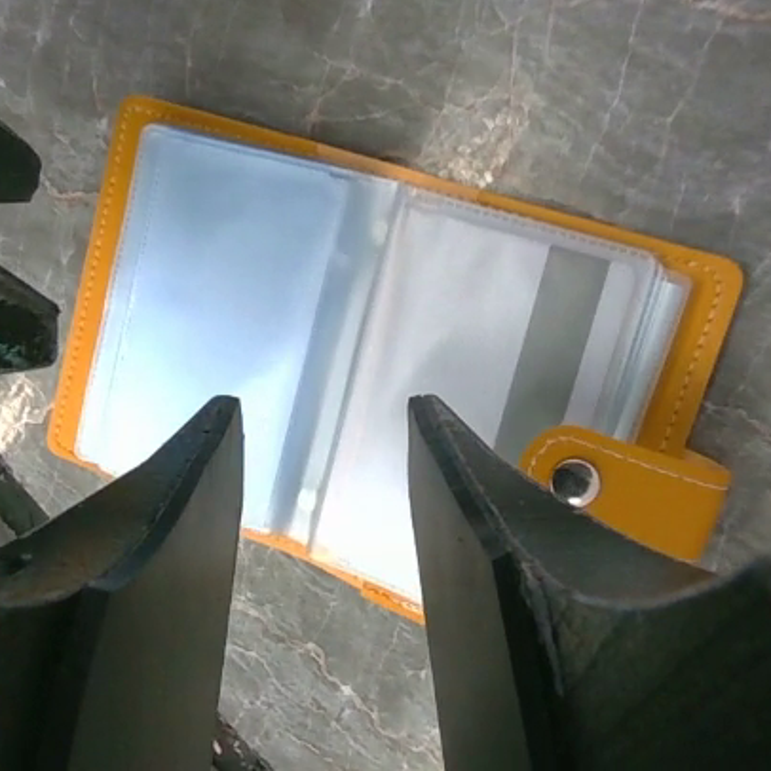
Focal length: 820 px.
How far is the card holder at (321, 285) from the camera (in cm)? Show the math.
True span ≈ 9.9 cm
Edges: (344, 576), (454, 185)
Span in pixels = sqrt((454 - 344)^2 + (576 - 185)^2) = 406 px
Depth = focal length * true span / span in pixels = 820 * 9.9 / 406 = 20.0 cm
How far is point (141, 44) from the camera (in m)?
0.228
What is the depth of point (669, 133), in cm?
17.3
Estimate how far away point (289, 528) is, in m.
0.208
